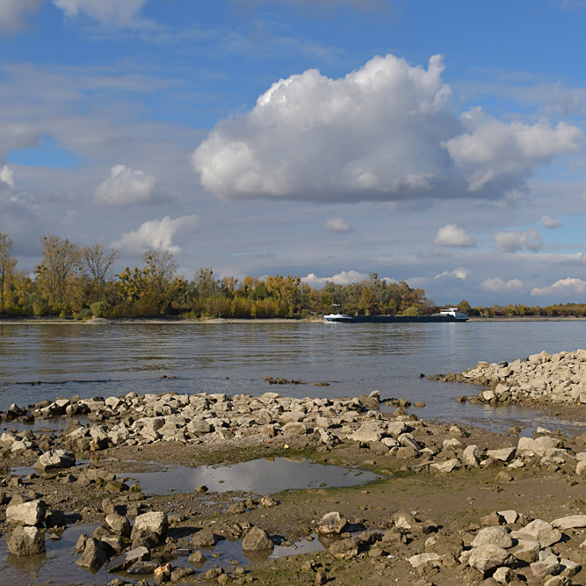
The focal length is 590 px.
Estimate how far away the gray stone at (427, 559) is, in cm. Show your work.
Edges: (408, 561), (442, 558)
True size: about 39.3 cm
Apparent size = sqrt((442 - 408)^2 + (561 - 558)^2) = 34 px
Distance = focal length * true size / apparent size = 590 * 39.3 / 34 = 682.0 cm
